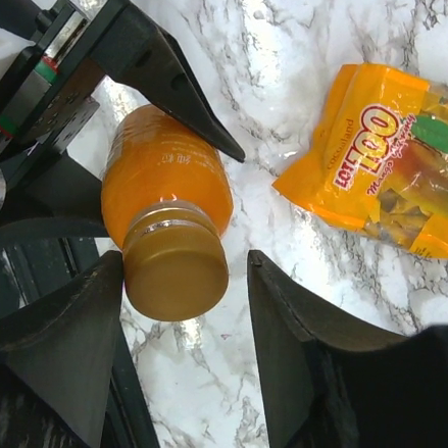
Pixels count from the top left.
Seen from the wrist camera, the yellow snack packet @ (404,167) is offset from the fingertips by 16 centimeters right.
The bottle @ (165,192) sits 3 centimeters from the gripper's fingertips.
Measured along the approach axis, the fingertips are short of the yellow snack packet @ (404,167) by 14 centimeters.
